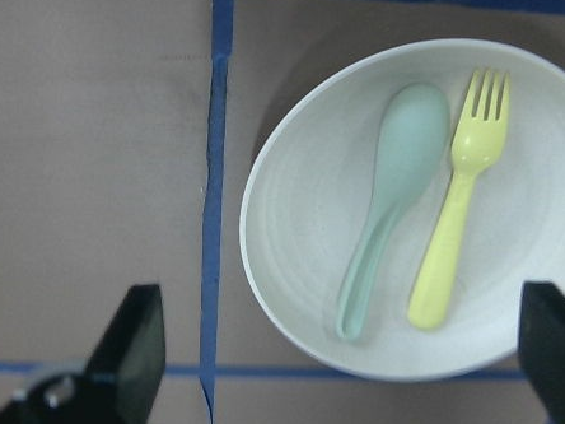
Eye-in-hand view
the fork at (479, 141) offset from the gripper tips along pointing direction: 14.4 cm
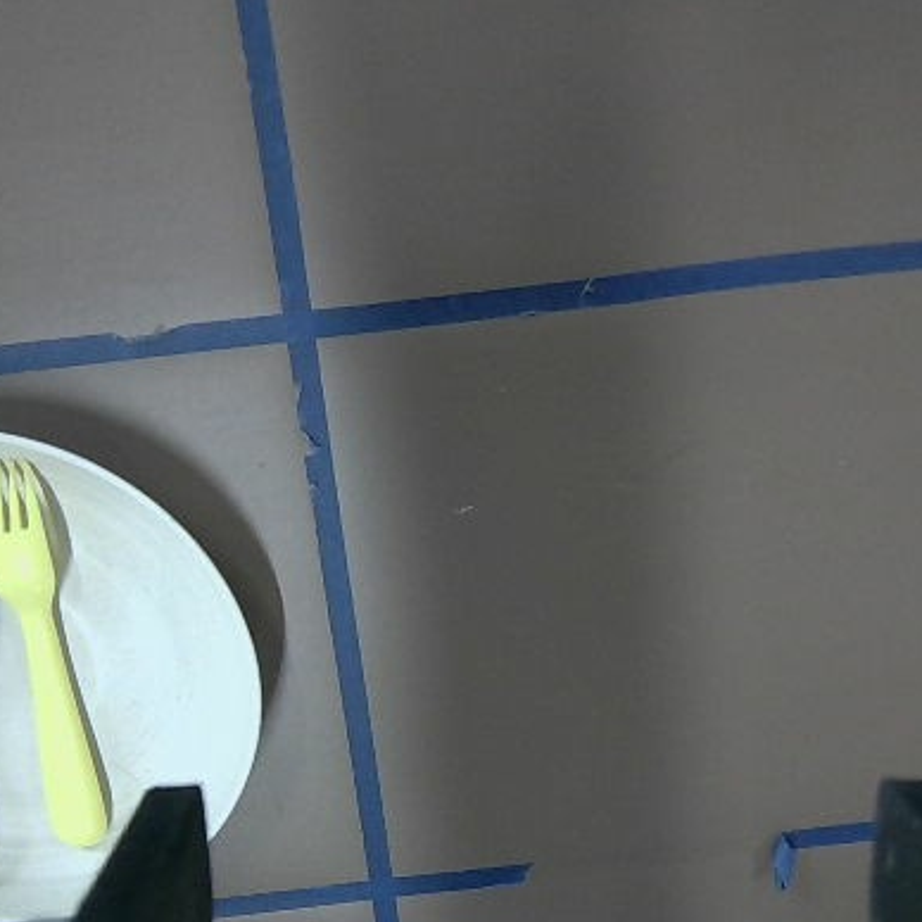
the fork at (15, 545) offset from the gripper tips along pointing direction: 22.7 cm
